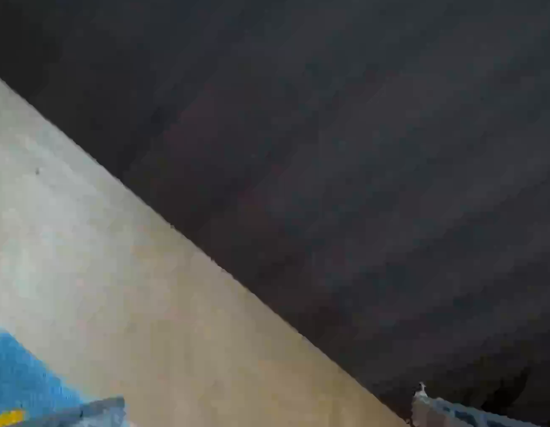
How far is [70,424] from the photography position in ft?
0.264

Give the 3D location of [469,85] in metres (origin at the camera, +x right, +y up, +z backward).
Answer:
(0.344, 0.233, -0.734)

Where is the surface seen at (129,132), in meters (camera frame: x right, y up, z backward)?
(-0.317, 0.182, -0.919)

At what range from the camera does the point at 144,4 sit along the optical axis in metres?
0.770

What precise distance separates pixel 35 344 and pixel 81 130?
0.828 metres

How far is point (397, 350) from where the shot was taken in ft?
3.627

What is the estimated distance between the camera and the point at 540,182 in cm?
79.4

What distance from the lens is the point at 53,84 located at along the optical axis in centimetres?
88.1

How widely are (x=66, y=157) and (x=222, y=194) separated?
0.659m

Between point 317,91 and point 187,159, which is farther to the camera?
point 187,159

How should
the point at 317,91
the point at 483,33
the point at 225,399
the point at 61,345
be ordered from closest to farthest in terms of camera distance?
the point at 61,345, the point at 225,399, the point at 483,33, the point at 317,91

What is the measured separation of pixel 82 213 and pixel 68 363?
10.9 centimetres

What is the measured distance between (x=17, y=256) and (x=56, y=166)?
0.082 m

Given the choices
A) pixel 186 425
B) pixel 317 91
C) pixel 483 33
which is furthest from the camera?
pixel 317 91

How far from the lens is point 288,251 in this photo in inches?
39.42

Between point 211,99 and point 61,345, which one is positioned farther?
point 211,99

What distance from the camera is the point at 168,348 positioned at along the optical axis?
273 mm

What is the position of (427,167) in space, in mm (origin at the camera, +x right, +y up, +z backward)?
(304, 98, -825)

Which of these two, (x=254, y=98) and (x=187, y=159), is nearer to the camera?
(x=254, y=98)

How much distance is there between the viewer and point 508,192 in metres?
0.818

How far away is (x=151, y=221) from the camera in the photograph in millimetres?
329

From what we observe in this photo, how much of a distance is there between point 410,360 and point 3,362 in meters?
1.132

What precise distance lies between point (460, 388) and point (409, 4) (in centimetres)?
103.0
